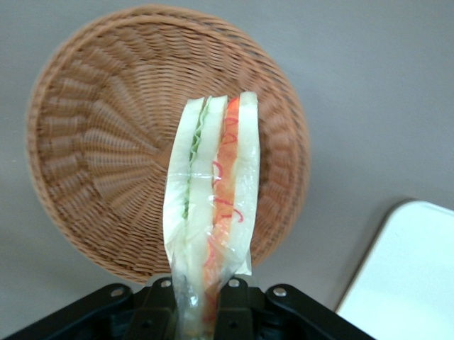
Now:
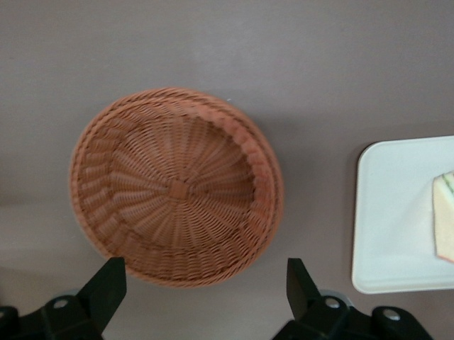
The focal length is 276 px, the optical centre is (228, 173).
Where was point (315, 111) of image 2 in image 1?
[368, 135]
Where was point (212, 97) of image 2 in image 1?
[269, 56]
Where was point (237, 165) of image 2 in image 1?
hidden
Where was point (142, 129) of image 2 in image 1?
[159, 64]
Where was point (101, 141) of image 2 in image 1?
[100, 52]
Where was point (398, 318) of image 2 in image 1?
on the gripper
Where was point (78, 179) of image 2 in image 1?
[49, 87]
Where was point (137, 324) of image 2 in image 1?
[48, 298]
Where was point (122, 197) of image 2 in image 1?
[96, 137]
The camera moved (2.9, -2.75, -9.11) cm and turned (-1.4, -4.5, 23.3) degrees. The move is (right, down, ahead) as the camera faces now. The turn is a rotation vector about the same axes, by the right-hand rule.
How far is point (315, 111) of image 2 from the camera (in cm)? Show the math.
Same point in image 1: (368, 135)
Lens distortion: small
Without the rotation = (368, 135) rotated by (1.4, 4.5, -23.3) degrees = (367, 67)
Shift in x = 367 - 315 = 52 px
Pixels from centre = 367 - 228 = 139 px
Depth = (focal length × move right - pixels from centre × move ahead) / shift = (276 × 2.9 - 139 × (-9.11)) / 52 = (800.4 - (-1266.29)) / 52 = 2066.69 / 52 = 39.7 cm
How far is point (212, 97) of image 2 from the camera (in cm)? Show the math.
Same point in image 1: (269, 56)
Lens distortion: small
Without the rotation = (269, 56) rotated by (1.4, 4.5, -23.3) degrees = (239, 36)
Shift in y = 36 - 97 = -61 px
Pixels from centre = 36 - 173 = -137 px
Depth = (focal length × move down - pixels from centre × move ahead) / shift = (276 × (-2.75) - (-137) × (-9.11)) / (-61) = (-759 - 1248.07) / (-61) = -2007.07 / (-61) = 32.9 cm
